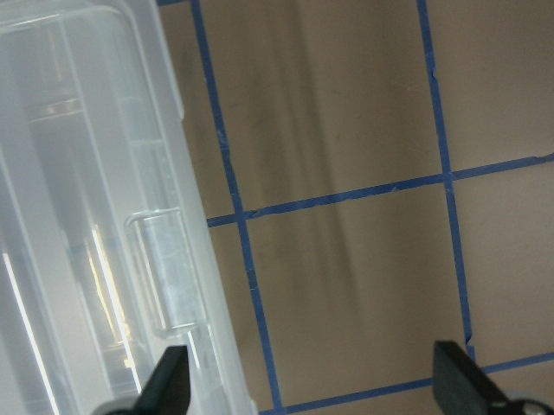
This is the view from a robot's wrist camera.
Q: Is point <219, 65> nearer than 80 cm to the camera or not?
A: yes
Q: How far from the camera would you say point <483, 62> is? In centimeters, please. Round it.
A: 44 cm
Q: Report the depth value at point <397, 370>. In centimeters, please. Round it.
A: 47 cm
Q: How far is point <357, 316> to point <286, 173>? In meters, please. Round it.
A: 0.19 m
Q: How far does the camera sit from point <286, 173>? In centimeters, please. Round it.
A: 44 cm
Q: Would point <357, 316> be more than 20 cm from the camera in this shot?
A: yes
